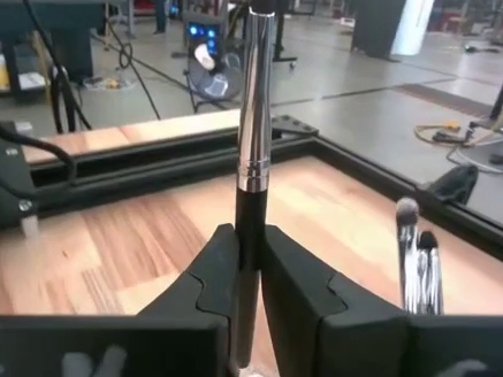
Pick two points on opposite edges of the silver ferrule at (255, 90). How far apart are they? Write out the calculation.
Physical size ≈ 4.1 cm
Edges: (253, 192), (258, 14)
Apparent size = √((258 − 253)² + (192 − 14)²) = 178 px
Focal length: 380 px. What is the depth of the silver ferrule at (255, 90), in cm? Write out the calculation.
Distance from the camera = focal length × physical size / apparent size = 380 × 4.1 / 178 = 8.8 cm
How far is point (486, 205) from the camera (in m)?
1.977
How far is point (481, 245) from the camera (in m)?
0.295
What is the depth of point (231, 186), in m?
0.363
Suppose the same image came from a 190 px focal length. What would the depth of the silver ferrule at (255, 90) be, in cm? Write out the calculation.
Distance from the camera = focal length × physical size / apparent size = 190 × 4.1 / 178 = 4.4 cm
